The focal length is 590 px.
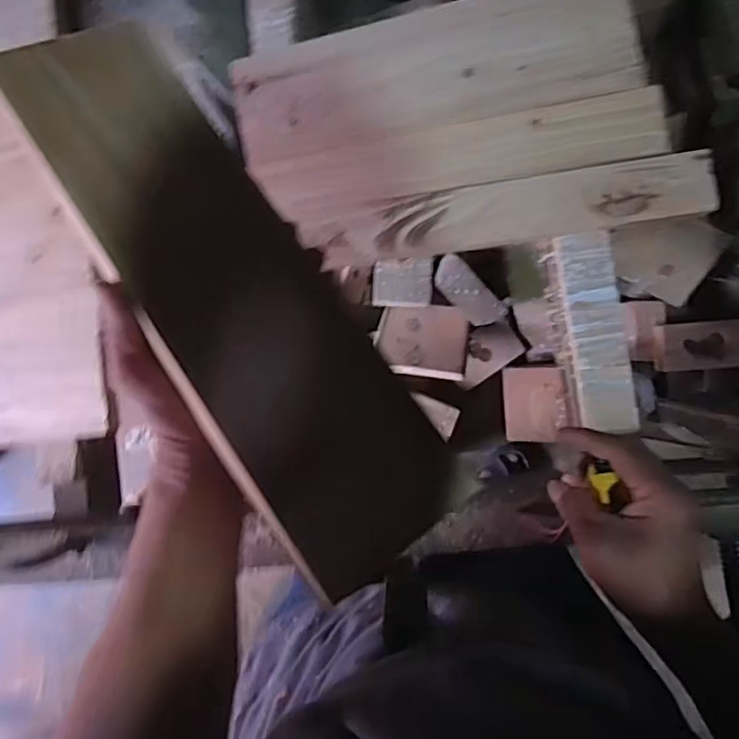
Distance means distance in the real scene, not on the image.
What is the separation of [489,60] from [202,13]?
713mm

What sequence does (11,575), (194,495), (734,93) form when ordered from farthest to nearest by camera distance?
(734,93) → (11,575) → (194,495)

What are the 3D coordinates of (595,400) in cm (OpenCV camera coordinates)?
(23.8, 3.0, 65.3)

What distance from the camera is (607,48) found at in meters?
0.596

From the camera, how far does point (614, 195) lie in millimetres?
608

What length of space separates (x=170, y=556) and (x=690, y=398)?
1202 mm

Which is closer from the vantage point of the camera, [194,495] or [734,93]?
[194,495]

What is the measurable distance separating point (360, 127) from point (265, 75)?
0.122 meters

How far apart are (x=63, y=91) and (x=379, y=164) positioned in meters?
0.326

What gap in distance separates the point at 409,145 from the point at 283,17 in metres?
0.220

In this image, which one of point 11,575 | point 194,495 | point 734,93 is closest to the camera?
point 194,495

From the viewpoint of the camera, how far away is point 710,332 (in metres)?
1.149

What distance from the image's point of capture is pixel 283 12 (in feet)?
2.151

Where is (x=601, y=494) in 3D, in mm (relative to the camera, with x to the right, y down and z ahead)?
(163, 87, 443)

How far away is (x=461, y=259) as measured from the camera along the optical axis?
117.0 cm

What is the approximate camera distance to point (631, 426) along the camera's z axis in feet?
2.113

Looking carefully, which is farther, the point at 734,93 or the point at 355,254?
the point at 734,93

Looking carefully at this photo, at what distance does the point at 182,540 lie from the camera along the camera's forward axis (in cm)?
36.9

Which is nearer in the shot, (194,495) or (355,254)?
(194,495)

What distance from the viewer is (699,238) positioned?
41.83 inches

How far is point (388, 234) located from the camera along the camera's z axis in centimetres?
62.7

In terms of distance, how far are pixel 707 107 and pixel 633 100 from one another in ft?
2.507

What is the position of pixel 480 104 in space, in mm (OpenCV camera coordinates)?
(118, -284, 622)
